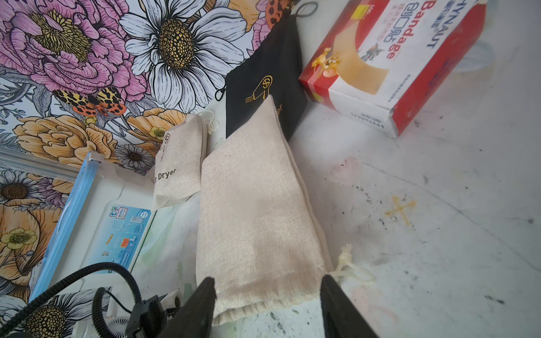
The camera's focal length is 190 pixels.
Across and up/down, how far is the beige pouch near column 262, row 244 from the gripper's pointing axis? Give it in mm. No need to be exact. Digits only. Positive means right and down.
-5, 60
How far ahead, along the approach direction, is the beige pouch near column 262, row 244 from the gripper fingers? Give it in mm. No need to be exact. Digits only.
85
